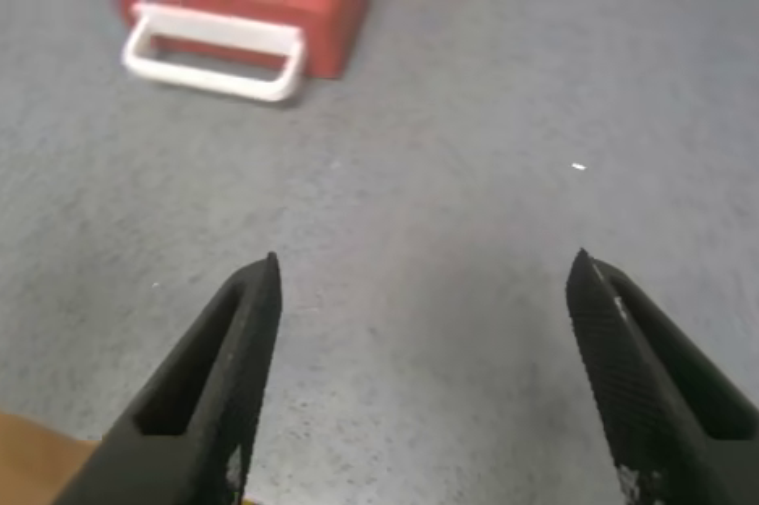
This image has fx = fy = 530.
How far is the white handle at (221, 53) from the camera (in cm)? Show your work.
Physical size ~ 15.4 cm
Edge pixels: (129, 38), (303, 67)
Size in pixels = sqrt((303 - 129)**2 + (67 - 38)**2) = 176 px
Depth = focal length * physical size / size in pixels = 530 * 15.4 / 176 = 46.4 cm
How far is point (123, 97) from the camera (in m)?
0.48
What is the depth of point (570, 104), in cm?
45.0
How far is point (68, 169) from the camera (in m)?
0.46
